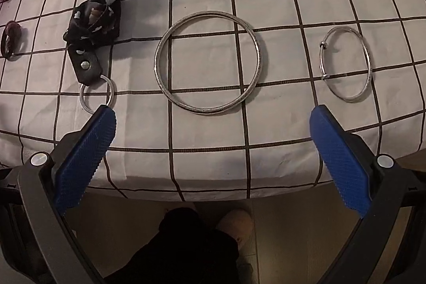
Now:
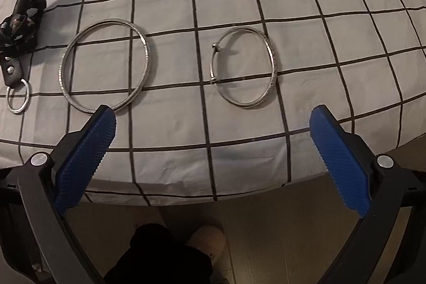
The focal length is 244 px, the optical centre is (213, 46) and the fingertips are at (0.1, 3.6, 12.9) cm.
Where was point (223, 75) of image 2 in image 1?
[330, 71]
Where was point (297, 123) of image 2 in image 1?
[387, 115]
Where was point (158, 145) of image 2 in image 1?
[274, 140]
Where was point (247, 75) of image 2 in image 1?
[349, 71]
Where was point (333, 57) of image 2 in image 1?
[410, 57]
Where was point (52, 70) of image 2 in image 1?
[143, 66]
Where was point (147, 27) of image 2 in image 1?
[251, 22]
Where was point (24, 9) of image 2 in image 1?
out of view
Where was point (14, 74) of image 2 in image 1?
[89, 69]
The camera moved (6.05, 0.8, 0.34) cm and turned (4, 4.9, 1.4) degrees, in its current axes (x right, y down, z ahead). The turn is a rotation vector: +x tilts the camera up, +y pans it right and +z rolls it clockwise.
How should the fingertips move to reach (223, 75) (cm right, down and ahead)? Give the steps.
Same point in image 1: (330, 71)
Lens distortion: too large to triangulate
Depth ≈ 15.3 cm
Right of the camera = (x - centre x) · depth / focal length = (223 - 213) · 15.3 / 244 = 0.6 cm
Down from the camera = (y - centre y) · depth / focal length = (75 - 46) · 15.3 / 244 = 1.8 cm
Offset = (right, down, depth) - fingertips = (0.6, 1.8, 15.3) - (0.1, 3.6, 12.9) = (0.5, -1.8, 2.4) cm
Between the fingers? no
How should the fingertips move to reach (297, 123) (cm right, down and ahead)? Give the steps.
Same point in image 1: (387, 115)
Lens distortion: too large to triangulate
Depth ≈ 13.7 cm
Right of the camera ≈ 5.1 cm
Down from the camera ≈ 4.7 cm
Offset = (right, down, depth) - fingertips = (5.1, 4.7, 13.7) - (0.1, 3.6, 12.9) = (5.0, 1.1, 0.8) cm
Between the fingers? no
